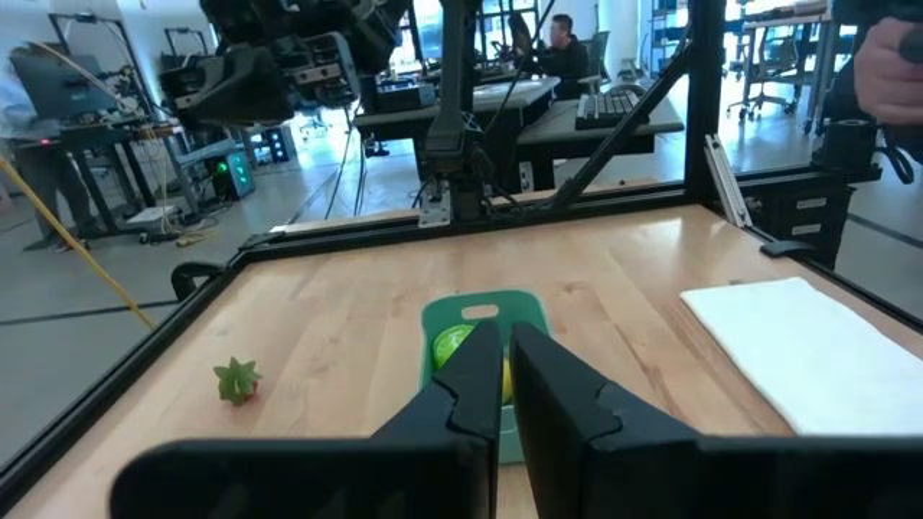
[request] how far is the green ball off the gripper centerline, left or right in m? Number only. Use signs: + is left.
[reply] +0.030
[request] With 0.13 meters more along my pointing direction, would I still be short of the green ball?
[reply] Yes
